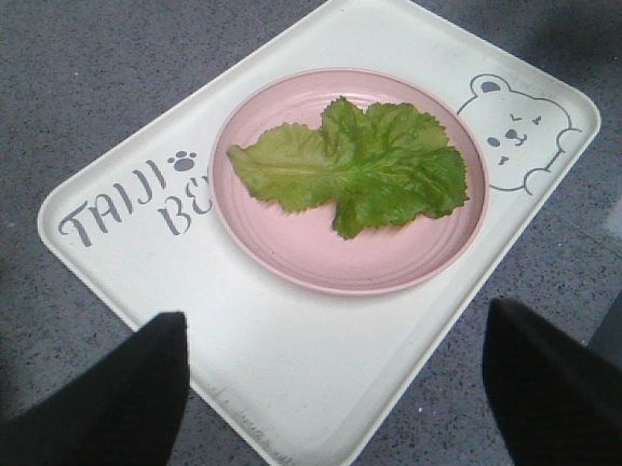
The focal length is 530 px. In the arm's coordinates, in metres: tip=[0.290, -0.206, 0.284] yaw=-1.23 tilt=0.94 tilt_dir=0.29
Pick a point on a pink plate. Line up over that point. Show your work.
Pink plate: pixel (298, 247)
Spot straight below the gripper: (300, 462)
Error right in the image ≈ -0.005 m
Error up in the image ≈ 0.136 m
Image right, in the arm's axes = (cos(yaw), sin(yaw)) = (cos(-1.23), sin(-1.23)) = (0.334, -0.942)
Image up, in the arm's axes = (-sin(yaw), cos(yaw)) = (0.942, 0.334)
Move = error right × image right + error up × image up = -0.005 × (0.334, -0.942) + 0.136 × (0.942, 0.334) = (0.126, 0.050) m
New position = tip + move = (0.290, -0.206) + (0.126, 0.050) = (0.416, -0.156) m
Length of the move = √(0.126² + 0.050²) = 0.136 m
Lined up already (within 0.02 m)? 0.136 ≥ 0.02, so no
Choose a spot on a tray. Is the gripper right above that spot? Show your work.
Tray: pixel (303, 368)
Spot straight below the gripper: (300, 462)
Error right in the image ≈ 0.001 m
Error up in the image ≈ 0.052 m
Image right, in the arm's axes = (cos(yaw), sin(yaw)) = (cos(-1.23), sin(-1.23)) = (0.334, -0.942)
Image up, in the arm's axes = (-sin(yaw), cos(yaw)) = (0.942, 0.334)
Move = error right × image right + error up × image up = 0.001 × (0.334, -0.942) + 0.052 × (0.942, 0.334) = (0.049, 0.016) m
New position = tip + move = (0.290, -0.206) + (0.049, 0.016) = (0.339, -0.190) m
Length of the move = √(0.049² + 0.016²) = 0.052 m
Lined up (within 0.02 m)? 0.052 ≥ 0.02, so no
